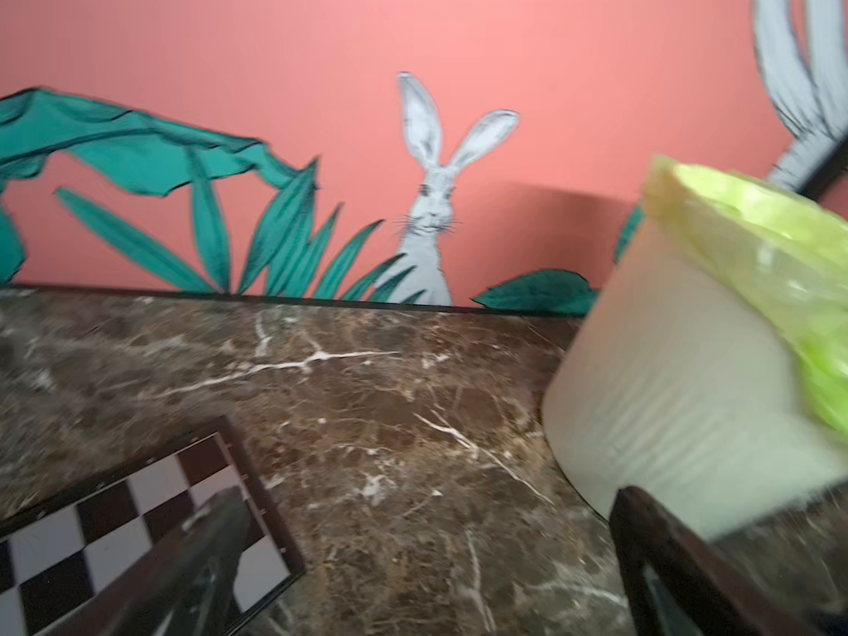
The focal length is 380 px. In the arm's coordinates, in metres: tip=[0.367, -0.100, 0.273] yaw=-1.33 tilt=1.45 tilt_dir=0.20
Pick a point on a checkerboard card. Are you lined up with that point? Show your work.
Checkerboard card: pixel (99, 534)
Where the gripper would land, going straight down: below the image
Offset right in the image ≈ -0.162 m
Offset up in the image ≈ 0.074 m
Image right, in the arm's axes = (cos(yaw), sin(yaw)) = (cos(-1.33), sin(-1.33)) = (0.238, -0.971)
Image up, in the arm's axes = (-sin(yaw), cos(yaw)) = (0.971, 0.238)
Move = offset right × image right + offset up × image up = -0.162 × (0.238, -0.971) + 0.074 × (0.971, 0.238) = (0.033, 0.175) m
Target = tip + move = (0.367, -0.100) + (0.033, 0.175) = (0.400, 0.075) m
Distance to move = √(0.033² + 0.175²) = 0.178 m
Lined up (within 0.02 m)? 0.178 ≥ 0.02, so no
